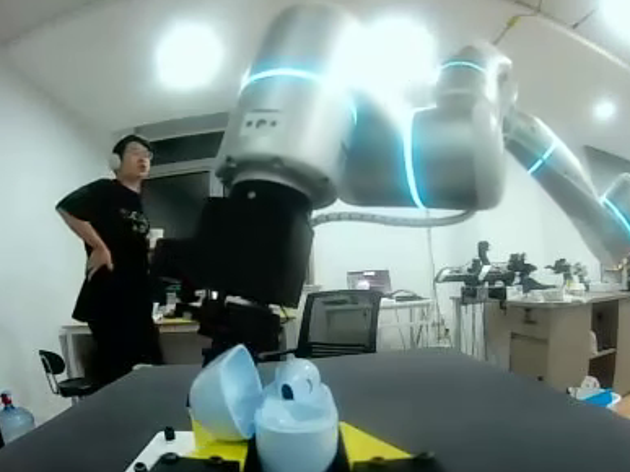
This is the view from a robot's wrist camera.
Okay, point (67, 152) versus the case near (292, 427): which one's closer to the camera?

The case near (292, 427), it seems.

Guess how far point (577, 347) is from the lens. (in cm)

Looks like 130.0 centimeters.

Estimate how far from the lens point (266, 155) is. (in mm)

Roughly 217 millimeters from the viewpoint.

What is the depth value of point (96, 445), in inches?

Looks like 9.8 inches.

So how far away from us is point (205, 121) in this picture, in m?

Close to 2.991 meters.

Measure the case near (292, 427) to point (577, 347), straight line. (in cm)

It's about 187.0 centimeters.

